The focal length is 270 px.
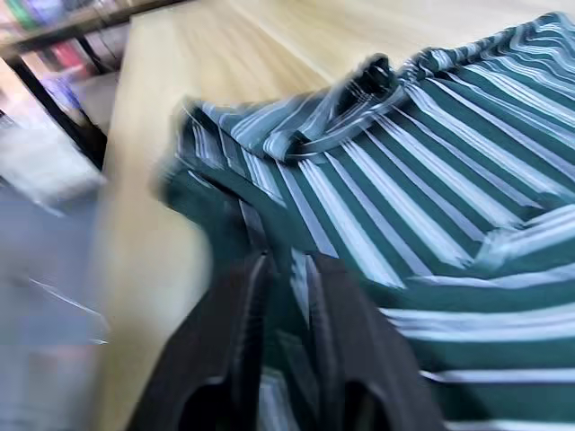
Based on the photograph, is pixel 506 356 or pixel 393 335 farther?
pixel 506 356

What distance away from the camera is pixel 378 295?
11.7 centimetres

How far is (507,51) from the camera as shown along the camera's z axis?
24.2 centimetres

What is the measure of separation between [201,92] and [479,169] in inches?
11.46

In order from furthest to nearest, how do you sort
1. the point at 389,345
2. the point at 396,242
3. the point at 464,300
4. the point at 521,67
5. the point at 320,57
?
the point at 320,57, the point at 521,67, the point at 396,242, the point at 464,300, the point at 389,345

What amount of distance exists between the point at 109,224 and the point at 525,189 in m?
0.267

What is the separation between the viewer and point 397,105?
0.210 m

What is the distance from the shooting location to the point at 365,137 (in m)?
0.197

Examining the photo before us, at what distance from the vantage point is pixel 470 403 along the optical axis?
3.33 inches

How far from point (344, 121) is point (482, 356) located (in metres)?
0.171

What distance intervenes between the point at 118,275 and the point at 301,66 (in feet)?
0.944

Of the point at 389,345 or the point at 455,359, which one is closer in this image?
the point at 389,345

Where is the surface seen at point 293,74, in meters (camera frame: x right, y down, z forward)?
(0.006, -0.179, 0.306)

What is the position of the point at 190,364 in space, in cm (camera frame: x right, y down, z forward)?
(-2.2, 2.9, 6.1)

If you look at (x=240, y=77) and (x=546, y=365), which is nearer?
(x=546, y=365)

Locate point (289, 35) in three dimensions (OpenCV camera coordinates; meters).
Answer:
(0.003, -0.281, 0.387)

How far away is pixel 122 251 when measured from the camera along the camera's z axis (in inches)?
7.29

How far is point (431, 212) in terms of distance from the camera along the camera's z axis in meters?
0.146

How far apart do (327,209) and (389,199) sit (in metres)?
0.036

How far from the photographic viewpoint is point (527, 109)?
0.186m

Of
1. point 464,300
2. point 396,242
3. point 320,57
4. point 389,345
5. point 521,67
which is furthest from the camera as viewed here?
point 320,57

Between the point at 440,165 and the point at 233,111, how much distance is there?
0.545 ft

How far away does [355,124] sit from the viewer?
0.201m
